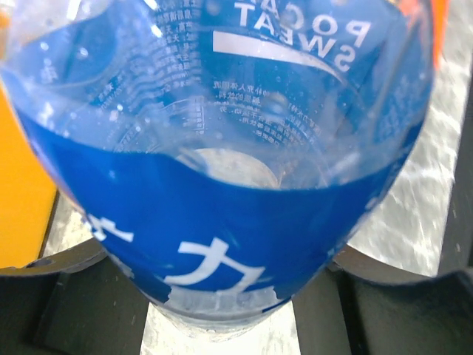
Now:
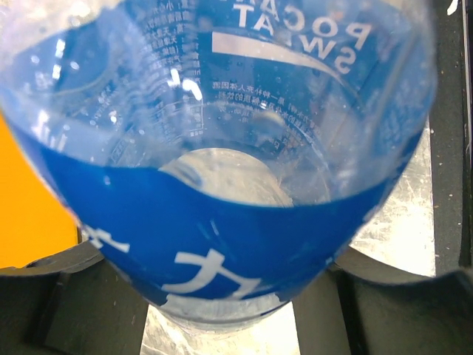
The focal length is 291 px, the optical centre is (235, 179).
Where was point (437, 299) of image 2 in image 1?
on the gripper
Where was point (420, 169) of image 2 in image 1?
[435, 212]
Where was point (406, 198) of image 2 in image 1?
[415, 238]
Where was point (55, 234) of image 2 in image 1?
[34, 181]
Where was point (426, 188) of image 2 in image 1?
[438, 233]
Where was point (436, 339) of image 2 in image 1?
on the gripper
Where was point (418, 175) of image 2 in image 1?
[432, 218]
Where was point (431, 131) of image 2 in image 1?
[454, 177]
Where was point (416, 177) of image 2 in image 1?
[430, 219]
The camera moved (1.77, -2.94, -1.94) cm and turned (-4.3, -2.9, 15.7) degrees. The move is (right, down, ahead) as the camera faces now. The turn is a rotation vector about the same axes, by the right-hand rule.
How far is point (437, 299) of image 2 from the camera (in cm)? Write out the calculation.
Same point in image 1: it moves with the camera, so can't triangulate
Depth by eye ≈ 3.9 cm
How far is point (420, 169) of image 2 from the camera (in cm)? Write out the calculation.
Same point in image 1: (435, 212)
Lens distortion: small
With the camera's turn undone = (435, 212) rotated by (4.3, 2.9, -15.7) degrees = (456, 132)
Shift in y = 132 - 169 = -37 px
Pixels from centre = 132 - 179 = -47 px
Depth = (focal length × move down - pixels from centre × move ahead) / shift = (291 × (-2.94) - (-47) × (-1.94)) / (-37) = (-855.54 - 91.18) / (-37) = -946.72 / (-37) = 25.6 cm
